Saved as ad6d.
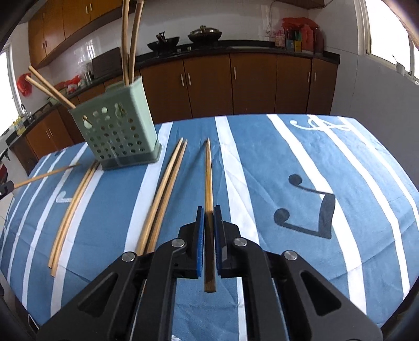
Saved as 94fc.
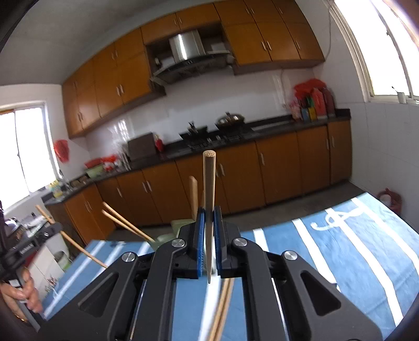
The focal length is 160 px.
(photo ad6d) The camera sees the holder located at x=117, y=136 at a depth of 23.2 cm.
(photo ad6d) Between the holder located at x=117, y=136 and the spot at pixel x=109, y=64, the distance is 192.0 cm.
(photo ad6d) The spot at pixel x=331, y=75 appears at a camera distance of 107.5 cm.
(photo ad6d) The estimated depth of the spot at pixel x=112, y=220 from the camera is 19.5 cm.
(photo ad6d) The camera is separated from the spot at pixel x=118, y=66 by 137.2 cm.
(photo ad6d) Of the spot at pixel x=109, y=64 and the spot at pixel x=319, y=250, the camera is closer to the spot at pixel x=319, y=250.
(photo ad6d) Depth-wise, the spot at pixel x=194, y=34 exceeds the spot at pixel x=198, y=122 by 69.4 cm.
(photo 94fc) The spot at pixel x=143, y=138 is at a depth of 199.0 cm.
